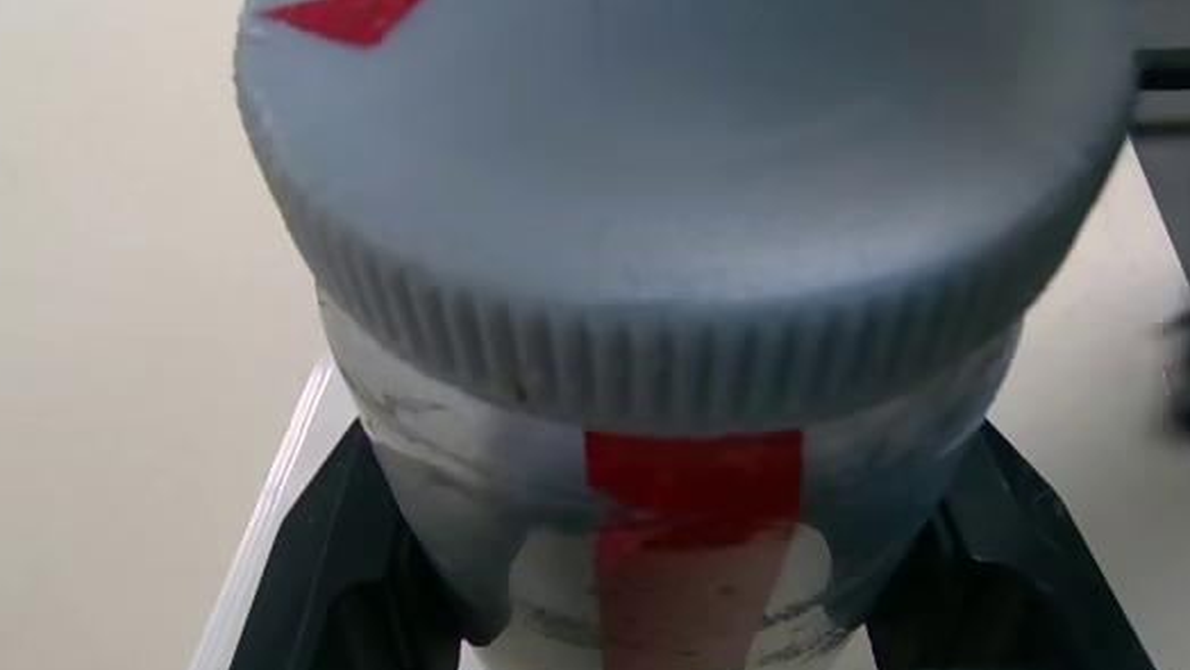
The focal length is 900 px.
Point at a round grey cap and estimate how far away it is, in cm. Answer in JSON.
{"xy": [730, 123], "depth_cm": 5.4}
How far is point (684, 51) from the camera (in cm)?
5.7
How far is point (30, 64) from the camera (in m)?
0.408
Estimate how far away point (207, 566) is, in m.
0.246
